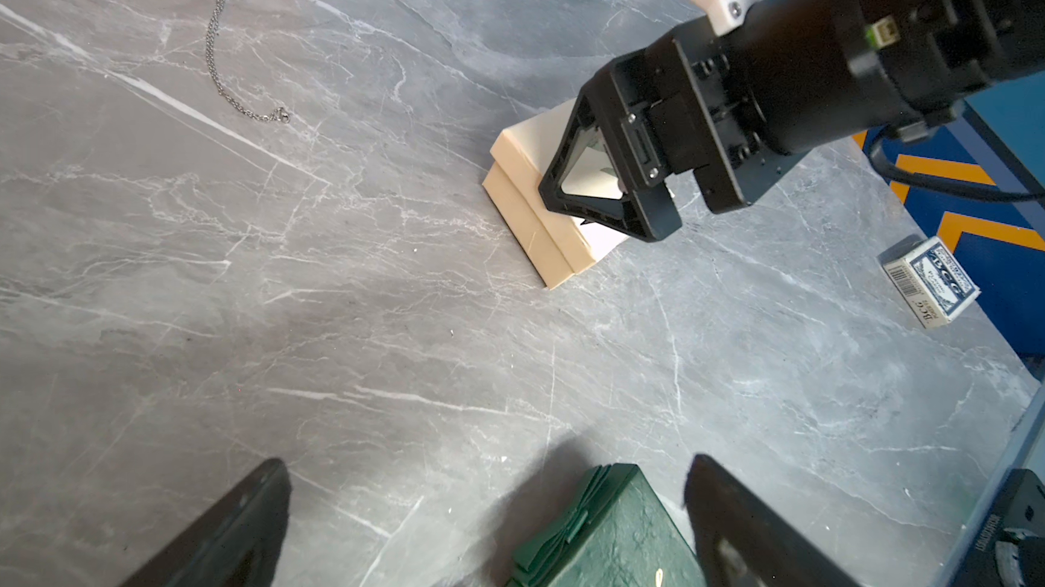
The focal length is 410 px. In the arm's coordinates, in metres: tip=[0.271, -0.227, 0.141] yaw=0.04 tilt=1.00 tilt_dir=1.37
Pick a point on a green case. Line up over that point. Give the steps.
Green case: pixel (609, 560)
Spot straight below the gripper: (403, 477)
Offset right in the picture: about 0.090 m
Offset up in the picture: about -0.033 m
Picture right, in the arm's axes = (cos(yaw), sin(yaw)) = (cos(0.04), sin(0.04)) = (0.999, 0.040)
Picture up, in the arm's axes = (-sin(yaw), cos(yaw)) = (-0.040, 0.999)
Move = offset right * picture right + offset up * picture up = 0.090 * (0.999, 0.040) + (-0.033) * (-0.040, 0.999) = (0.091, -0.029) m
Goal = tip + move = (0.271, -0.227) + (0.091, -0.029) = (0.362, -0.256) m
Distance to move = sqrt(0.091^2 + (-0.029)^2) = 0.096 m
Lined up before moving (within 0.02 m)? 0.096 >= 0.02, so no
